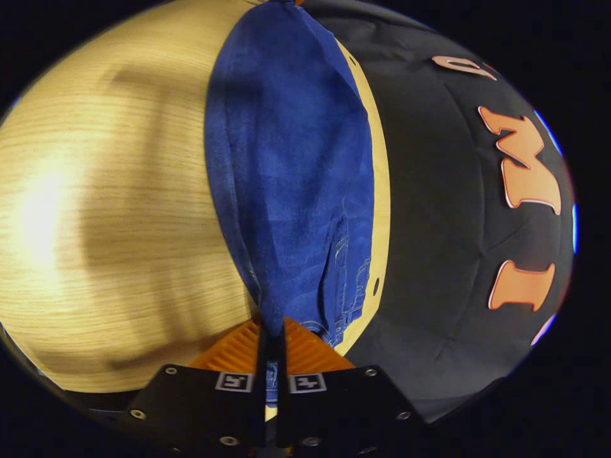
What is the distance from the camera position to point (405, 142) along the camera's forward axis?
53.6cm

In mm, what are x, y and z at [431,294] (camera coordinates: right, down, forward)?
(406, 221, 519)

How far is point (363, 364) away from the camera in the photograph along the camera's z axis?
52.9cm

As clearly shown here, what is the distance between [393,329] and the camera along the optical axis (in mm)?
578

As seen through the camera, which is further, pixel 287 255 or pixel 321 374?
pixel 287 255

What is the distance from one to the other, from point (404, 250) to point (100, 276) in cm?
66.7

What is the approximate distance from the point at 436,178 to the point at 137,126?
0.65 metres

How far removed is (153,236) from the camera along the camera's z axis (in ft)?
0.23

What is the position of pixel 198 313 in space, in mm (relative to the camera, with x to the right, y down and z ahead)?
(-56, 53, 90)

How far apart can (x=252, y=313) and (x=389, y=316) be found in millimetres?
648

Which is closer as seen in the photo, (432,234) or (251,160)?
(251,160)

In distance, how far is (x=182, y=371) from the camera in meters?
0.05

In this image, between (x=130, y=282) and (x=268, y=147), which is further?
(x=268, y=147)

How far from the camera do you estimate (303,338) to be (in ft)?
0.35

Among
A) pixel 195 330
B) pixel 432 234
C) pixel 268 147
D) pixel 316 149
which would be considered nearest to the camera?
pixel 195 330

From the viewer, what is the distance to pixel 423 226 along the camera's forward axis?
540 millimetres

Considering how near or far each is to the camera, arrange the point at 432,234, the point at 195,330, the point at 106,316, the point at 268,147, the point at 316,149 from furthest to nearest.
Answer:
1. the point at 432,234
2. the point at 316,149
3. the point at 268,147
4. the point at 195,330
5. the point at 106,316

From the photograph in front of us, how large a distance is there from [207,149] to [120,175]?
0.05m

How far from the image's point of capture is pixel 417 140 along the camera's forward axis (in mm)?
511

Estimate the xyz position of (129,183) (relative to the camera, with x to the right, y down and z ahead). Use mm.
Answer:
(-71, -23, 59)

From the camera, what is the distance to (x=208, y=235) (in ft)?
0.31

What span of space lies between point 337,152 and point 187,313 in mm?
193

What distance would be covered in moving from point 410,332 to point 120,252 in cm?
76.2
